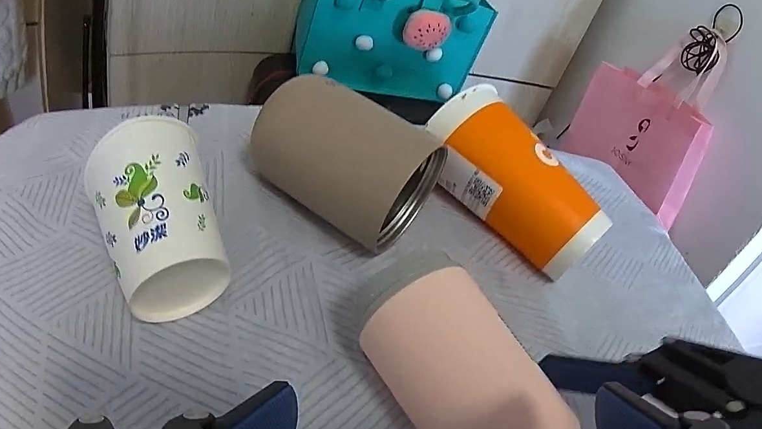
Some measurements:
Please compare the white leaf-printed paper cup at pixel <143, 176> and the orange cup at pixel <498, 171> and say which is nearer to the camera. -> It looks like the white leaf-printed paper cup is nearer.
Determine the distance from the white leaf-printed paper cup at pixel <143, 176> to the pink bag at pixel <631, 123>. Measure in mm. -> 937 mm
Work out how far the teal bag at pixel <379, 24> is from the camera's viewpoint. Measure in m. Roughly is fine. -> About 0.65 m.
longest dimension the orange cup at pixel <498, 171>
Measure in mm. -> About 137 mm, I think.
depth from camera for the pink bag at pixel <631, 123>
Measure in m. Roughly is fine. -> Depth: 0.91 m.
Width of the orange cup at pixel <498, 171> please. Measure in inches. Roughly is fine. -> I'd put it at 3 in.
